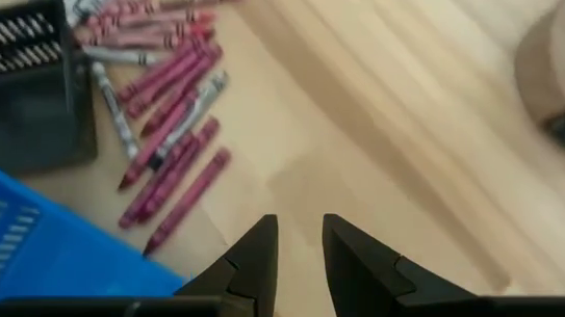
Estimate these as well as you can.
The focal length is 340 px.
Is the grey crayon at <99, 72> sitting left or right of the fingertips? left
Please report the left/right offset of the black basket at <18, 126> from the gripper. 20.9 centimeters to the left
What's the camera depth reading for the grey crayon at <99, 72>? ~26.0 centimeters
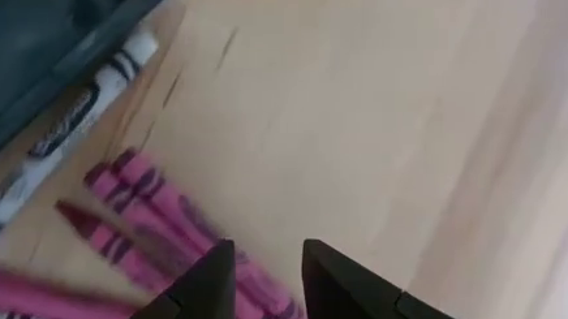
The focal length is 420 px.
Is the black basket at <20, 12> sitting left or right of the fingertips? left
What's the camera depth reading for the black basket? ~12.4 centimeters
